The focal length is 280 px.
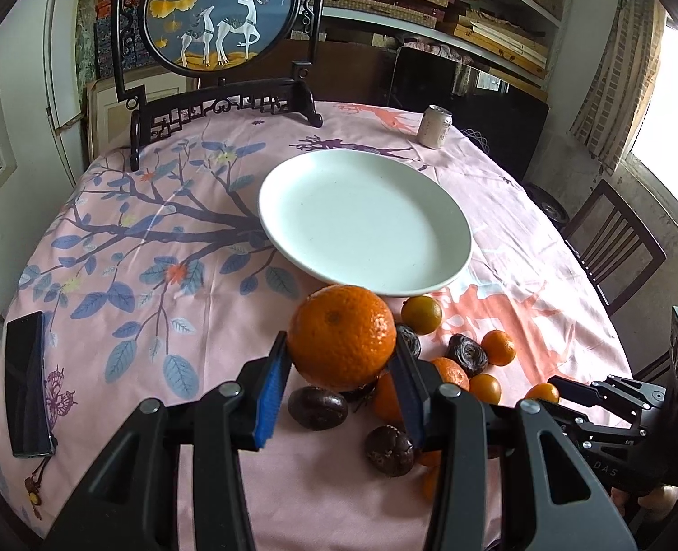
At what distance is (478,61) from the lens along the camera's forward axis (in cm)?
102.2

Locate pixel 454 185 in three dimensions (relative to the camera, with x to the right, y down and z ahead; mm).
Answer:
(203, -157, 441)

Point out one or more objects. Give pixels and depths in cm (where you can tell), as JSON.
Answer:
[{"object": "empty white plate", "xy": [447, 206], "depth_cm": 35.2}, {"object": "framed deer screen", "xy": [216, 21]}, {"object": "black phone", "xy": [29, 382]}, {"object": "wooden chair", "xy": [618, 246]}]

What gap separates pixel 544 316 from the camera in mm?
283

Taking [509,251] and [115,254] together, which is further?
[509,251]

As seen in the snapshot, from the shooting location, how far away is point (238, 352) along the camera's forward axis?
8.33 inches

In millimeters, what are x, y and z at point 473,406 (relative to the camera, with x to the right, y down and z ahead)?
(36, 36, 63)

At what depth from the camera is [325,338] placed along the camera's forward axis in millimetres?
96

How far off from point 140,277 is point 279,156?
0.279m

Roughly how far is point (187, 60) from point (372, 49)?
0.942 m

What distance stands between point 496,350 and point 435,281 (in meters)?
0.094

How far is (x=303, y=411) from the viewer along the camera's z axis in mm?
170

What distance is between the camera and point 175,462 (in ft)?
0.184

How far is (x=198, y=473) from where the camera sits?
0.042 meters

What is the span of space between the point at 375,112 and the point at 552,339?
657mm

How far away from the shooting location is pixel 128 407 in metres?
0.157

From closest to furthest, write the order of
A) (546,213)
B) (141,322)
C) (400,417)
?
1. (400,417)
2. (141,322)
3. (546,213)

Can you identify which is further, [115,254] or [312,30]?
[312,30]
